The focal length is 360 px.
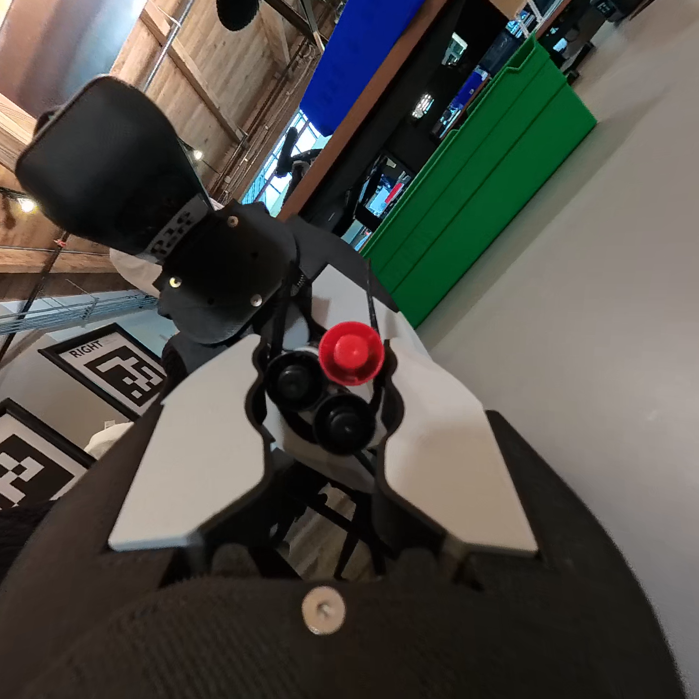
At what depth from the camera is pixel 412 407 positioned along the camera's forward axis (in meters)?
0.095

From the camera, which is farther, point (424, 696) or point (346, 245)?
point (346, 245)

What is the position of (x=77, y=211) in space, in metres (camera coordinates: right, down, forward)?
(-0.076, -0.039, 0.097)

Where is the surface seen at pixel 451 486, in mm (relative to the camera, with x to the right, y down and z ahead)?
(20, 28, 74)

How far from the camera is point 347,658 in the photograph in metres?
0.045

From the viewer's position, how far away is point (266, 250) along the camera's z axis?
0.572 ft

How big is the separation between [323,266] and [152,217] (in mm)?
76

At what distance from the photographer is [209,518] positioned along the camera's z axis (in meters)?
0.064

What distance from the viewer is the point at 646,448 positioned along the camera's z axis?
0.421 feet

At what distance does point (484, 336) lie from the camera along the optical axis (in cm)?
28.0

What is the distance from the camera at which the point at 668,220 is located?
195 millimetres

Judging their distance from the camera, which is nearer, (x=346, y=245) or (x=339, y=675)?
(x=339, y=675)

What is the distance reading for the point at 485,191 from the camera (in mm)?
384

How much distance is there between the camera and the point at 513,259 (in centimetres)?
32.9

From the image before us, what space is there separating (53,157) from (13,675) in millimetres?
112

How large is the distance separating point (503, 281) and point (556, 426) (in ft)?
0.581

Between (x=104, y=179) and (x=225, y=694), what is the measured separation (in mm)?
118

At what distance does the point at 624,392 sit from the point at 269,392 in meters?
0.138

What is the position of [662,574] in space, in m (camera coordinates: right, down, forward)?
(0.084, 0.061, 0.102)

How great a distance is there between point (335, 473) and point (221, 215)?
13.7cm
